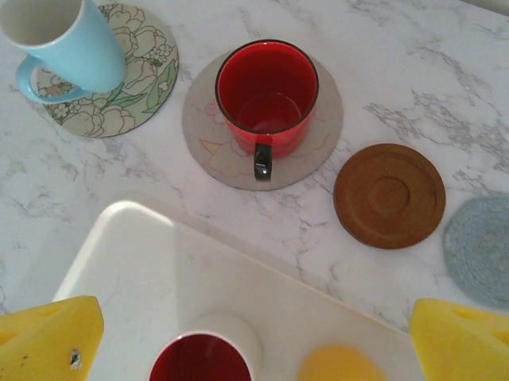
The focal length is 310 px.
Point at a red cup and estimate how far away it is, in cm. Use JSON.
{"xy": [267, 79], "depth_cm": 31.8}
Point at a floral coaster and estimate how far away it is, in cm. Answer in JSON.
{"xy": [114, 113], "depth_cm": 36.8}
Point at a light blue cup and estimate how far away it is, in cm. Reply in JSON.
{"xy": [66, 36], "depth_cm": 27.1}
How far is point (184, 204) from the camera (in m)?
0.34
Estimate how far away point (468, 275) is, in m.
0.30
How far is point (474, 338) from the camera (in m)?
0.07
